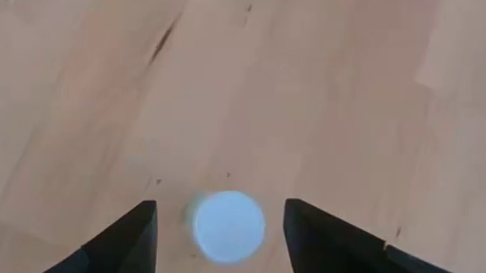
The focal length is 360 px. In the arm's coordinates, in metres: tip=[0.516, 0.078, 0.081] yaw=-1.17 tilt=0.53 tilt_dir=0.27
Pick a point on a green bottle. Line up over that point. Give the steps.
Green bottle: pixel (228, 226)
Where the gripper would land: (218, 219)
Error right in the image ≈ 0.004 m
Error up in the image ≈ -0.003 m
Image right, in the arm's axes = (cos(yaw), sin(yaw)) = (cos(-1.17), sin(-1.17)) = (0.390, -0.921)
Image up, in the arm's axes = (-sin(yaw), cos(yaw)) = (0.921, 0.390)
Move = error right × image right + error up × image up = 0.004 × (0.390, -0.921) + (-0.003) × (0.921, 0.390) = (-0.001, -0.005) m
New position = tip + move = (0.516, 0.078) + (-0.001, -0.005) = (0.515, 0.073) m
Distance to move = √((-0.001)² + (-0.005)²) = 0.005 m
Lined up to begin with (within 0.02 m)? 0.005 < 0.02, so yes
